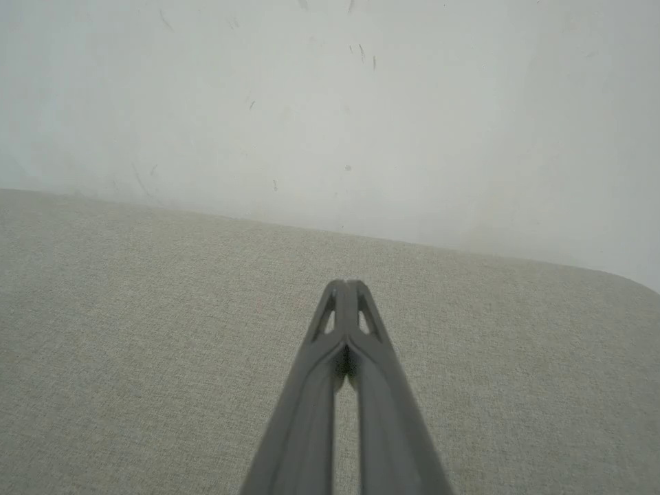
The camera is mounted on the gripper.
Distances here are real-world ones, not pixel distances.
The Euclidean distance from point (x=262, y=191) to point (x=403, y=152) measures twenty-five centimetres.
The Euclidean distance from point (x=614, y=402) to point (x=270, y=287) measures thirty centimetres.
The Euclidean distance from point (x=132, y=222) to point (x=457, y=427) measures forty-four centimetres.
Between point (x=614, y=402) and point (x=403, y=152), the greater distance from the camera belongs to point (x=403, y=152).
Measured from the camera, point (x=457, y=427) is twenty-two centimetres away.
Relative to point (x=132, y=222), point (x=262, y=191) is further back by sixteen centimetres.
